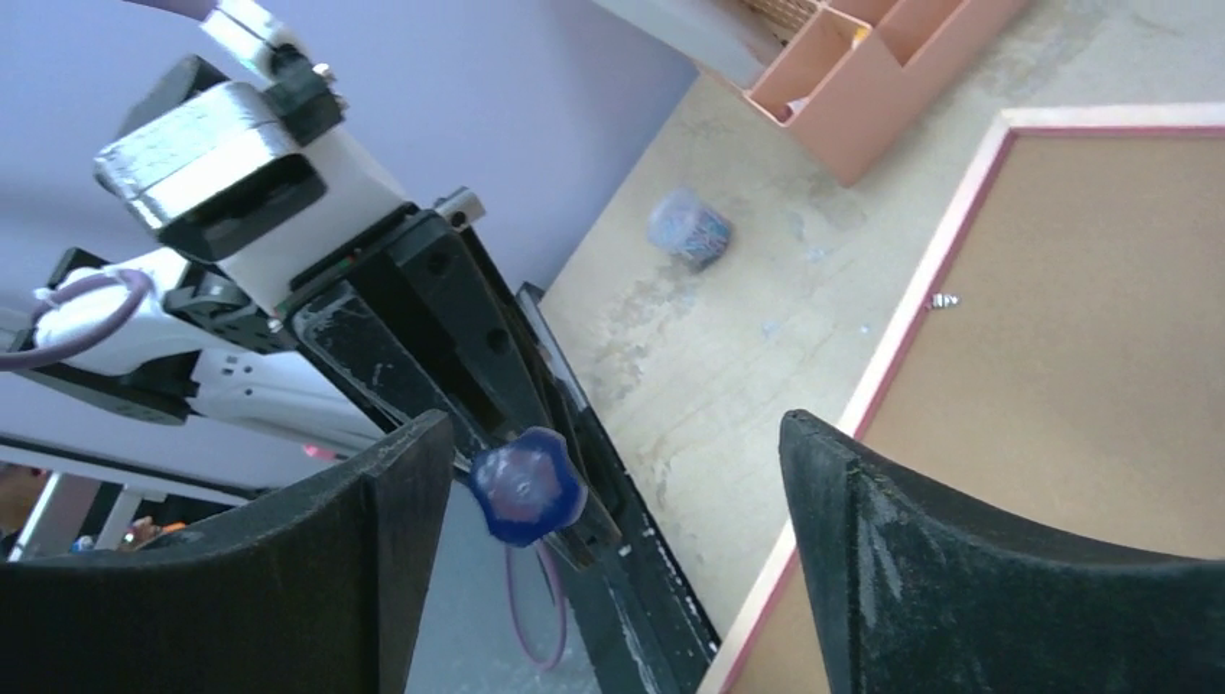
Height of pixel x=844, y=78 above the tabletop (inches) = 3.1
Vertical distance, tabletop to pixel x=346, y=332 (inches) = 12.8
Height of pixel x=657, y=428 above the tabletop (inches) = 0.0
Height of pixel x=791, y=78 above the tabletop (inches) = 2.9
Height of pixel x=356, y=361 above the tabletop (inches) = 12.5
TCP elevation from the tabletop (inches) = 11.1
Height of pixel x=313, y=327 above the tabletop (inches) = 13.1
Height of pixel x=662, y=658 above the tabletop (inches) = 0.0
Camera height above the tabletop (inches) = 14.8
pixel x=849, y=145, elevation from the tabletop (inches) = 1.3
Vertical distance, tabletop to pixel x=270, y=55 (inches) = 14.8
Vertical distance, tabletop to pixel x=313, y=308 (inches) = 13.2
